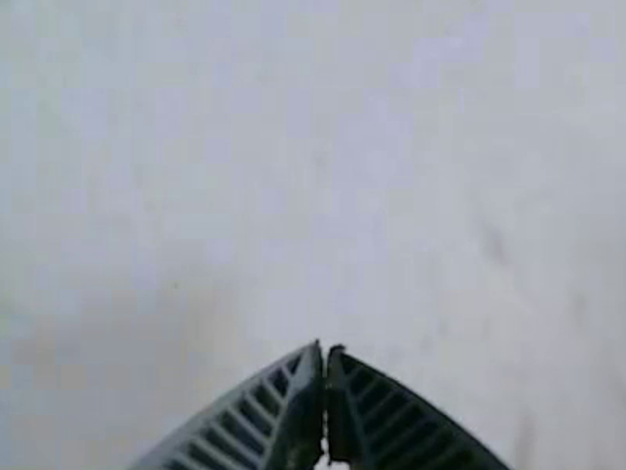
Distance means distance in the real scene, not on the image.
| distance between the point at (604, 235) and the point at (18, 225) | 135 mm. |
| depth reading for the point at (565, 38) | 179 mm. |
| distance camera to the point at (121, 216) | 167 mm. |
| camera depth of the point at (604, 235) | 164 mm. |
